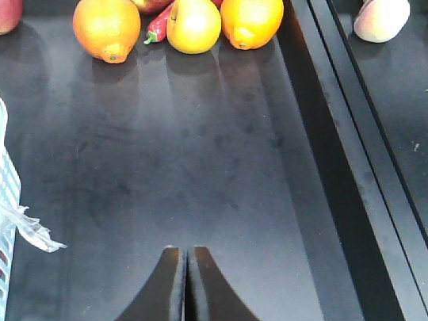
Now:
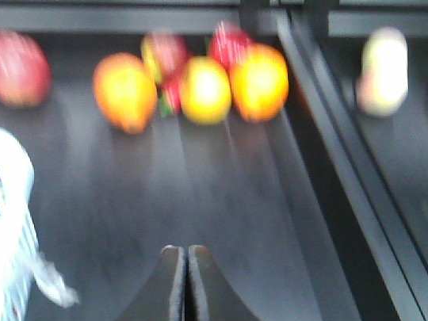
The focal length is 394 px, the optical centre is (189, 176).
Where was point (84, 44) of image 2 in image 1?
out of view
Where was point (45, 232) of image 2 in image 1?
[27, 169]
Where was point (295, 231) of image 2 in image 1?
[283, 168]
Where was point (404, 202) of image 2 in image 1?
[395, 137]
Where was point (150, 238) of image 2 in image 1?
[137, 177]
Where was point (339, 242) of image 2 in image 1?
[327, 179]
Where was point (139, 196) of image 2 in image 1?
[123, 134]
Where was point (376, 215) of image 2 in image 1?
[366, 153]
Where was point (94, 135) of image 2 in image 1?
[73, 66]
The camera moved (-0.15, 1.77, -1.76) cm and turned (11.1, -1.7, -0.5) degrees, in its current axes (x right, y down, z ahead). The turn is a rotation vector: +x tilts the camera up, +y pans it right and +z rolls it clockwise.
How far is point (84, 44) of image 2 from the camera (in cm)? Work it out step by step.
In image 1: out of view, so can't triangulate
Depth ≈ 71.0 cm
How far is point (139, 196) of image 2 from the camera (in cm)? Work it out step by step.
In image 1: (123, 134)
Lens distortion: small
Without the rotation = (123, 134) rotated by (-11.1, 1.7, 0.5) degrees = (135, 210)
Shift in y = 210 - 196 = 14 px
Pixels from centre = 210 - 176 = 34 px
Depth = (focal length · move down - pixels from centre · move ahead) / shift = (394 · 1.77 - 34 · (-1.76)) / 14 = (697.38 - (-59.84)) / 14 = 757.22 / 14 = 54.1 cm
